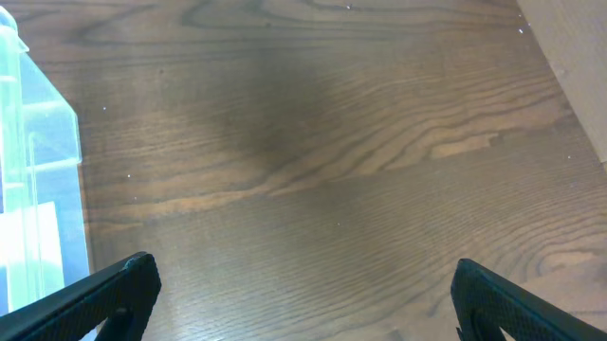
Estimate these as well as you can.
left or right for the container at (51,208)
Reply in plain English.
Aligning the TCP with the container requires a shift to the left.
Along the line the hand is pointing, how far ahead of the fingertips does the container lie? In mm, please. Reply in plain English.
The forward offset of the container from the gripper's fingertips along the gripper's pointing direction is 194 millimetres.
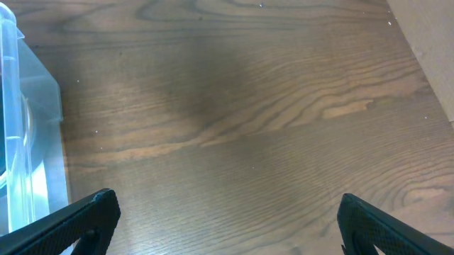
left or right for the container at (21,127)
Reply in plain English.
Aligning the TCP with the container requires a shift to the left.
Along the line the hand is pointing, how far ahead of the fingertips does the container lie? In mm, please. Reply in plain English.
The forward offset of the container from the gripper's fingertips along the gripper's pointing direction is 114 millimetres.
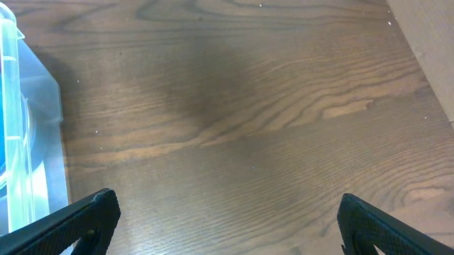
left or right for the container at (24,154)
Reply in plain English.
Aligning the TCP with the container requires a shift to the left.
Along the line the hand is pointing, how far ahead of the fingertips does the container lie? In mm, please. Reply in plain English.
The forward offset of the container from the gripper's fingertips along the gripper's pointing direction is 101 millimetres.
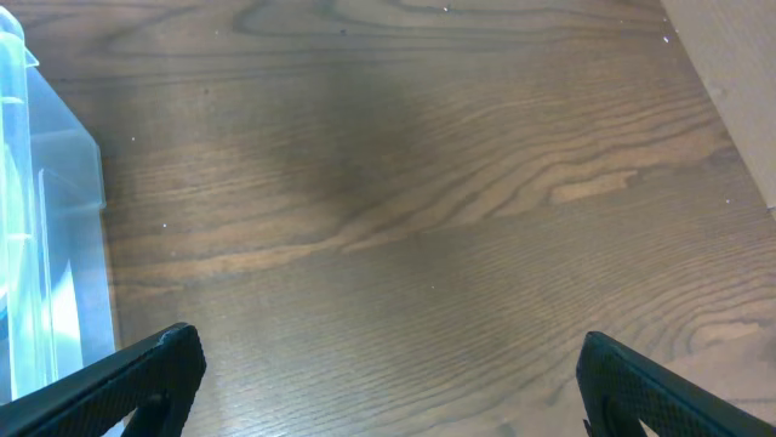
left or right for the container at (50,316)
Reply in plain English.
Aligning the TCP with the container requires a shift to the left.
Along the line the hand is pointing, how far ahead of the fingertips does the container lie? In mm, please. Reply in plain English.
The forward offset of the container from the gripper's fingertips along the gripper's pointing direction is 87 millimetres.
